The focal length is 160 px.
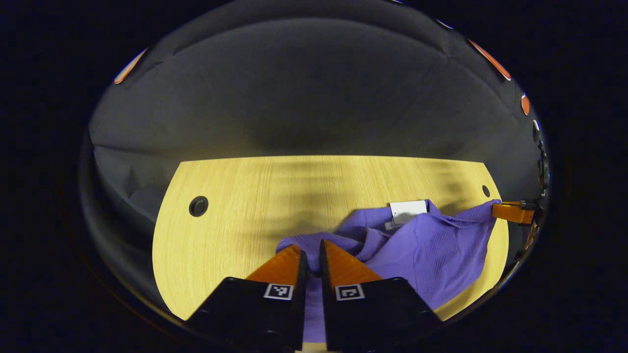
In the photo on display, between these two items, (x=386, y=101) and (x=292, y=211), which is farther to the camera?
(x=292, y=211)

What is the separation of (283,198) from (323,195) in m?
0.079

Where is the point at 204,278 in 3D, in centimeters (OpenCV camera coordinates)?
(-21.2, 21.8, 19.0)

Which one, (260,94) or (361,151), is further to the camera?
(361,151)

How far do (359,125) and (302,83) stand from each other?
0.133 m

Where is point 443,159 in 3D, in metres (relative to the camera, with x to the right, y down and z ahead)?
(0.403, -0.076, 0.358)

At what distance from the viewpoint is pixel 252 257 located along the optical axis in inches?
9.23

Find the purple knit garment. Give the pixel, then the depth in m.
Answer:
[431,250], 0.183 m

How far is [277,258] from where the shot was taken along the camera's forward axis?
0.107 metres

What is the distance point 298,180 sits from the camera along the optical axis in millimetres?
326

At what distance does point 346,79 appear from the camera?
0.172 meters

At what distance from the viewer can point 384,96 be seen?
0.194m

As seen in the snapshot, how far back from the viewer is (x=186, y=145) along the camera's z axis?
27.5 centimetres

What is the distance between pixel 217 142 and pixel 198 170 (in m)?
0.125

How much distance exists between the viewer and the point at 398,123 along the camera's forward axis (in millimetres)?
248

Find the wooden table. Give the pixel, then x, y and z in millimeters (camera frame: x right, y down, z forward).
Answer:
(230, 196), at (-178, 39, 305)

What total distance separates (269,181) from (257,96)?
19.6 centimetres

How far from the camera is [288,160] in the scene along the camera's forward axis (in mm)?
349

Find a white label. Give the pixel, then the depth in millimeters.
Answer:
(407, 208), 268 millimeters

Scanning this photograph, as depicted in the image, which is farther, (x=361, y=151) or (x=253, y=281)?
(x=361, y=151)
